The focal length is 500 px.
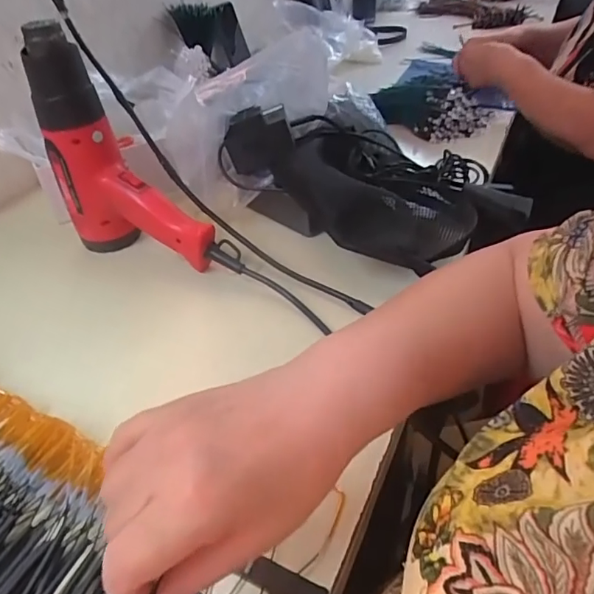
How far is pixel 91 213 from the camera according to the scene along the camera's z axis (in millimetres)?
536

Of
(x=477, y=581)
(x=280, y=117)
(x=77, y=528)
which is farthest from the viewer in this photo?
(x=280, y=117)

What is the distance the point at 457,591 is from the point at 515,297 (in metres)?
0.173

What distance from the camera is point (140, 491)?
210mm

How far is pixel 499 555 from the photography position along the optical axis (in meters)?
0.207

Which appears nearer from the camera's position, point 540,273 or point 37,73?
point 540,273

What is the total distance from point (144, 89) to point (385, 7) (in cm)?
104.6

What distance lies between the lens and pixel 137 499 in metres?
0.209

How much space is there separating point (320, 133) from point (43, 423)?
43.0 centimetres

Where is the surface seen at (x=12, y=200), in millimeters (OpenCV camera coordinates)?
(-376, -128, 636)

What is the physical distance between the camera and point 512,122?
79.2 centimetres

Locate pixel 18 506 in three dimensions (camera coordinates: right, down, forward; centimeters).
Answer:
(-18.4, 13.7, 33.1)

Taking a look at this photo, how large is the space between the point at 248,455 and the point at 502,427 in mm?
133

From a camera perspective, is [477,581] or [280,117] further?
[280,117]

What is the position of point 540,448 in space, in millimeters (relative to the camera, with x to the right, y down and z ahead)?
(106, 65, 226)

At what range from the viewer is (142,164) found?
61.5 cm

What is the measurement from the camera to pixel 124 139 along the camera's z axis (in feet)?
2.230

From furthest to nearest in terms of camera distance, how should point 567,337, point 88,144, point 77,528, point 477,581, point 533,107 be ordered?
point 533,107 → point 88,144 → point 77,528 → point 567,337 → point 477,581

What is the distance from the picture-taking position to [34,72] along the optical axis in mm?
448

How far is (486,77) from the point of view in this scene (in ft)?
2.625

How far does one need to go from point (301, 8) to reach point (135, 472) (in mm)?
1182

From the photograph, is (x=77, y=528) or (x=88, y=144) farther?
(x=88, y=144)

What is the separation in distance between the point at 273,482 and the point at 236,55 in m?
1.080
